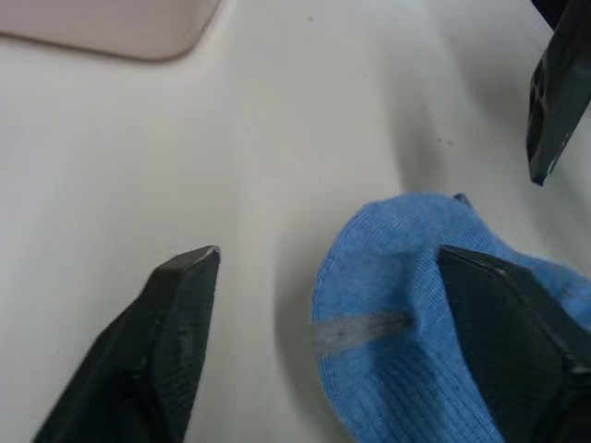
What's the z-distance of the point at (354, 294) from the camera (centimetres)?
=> Maybe 10.2 cm.
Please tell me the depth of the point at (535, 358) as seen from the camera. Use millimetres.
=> 62 mm from the camera.
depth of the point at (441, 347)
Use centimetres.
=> Its depth is about 10.6 cm.
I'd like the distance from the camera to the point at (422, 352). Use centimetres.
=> The point at (422, 352) sits about 10.5 cm away.
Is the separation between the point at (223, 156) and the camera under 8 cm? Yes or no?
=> no
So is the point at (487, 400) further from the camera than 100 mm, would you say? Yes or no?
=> no
